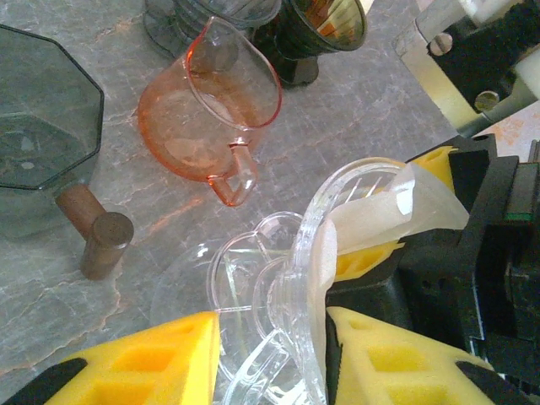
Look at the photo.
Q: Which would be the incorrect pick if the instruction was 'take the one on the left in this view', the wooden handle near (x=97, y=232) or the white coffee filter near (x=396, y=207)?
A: the white coffee filter
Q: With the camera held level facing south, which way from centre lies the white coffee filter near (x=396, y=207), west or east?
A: west
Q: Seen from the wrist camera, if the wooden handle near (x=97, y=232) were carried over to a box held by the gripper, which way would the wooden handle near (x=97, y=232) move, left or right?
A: right
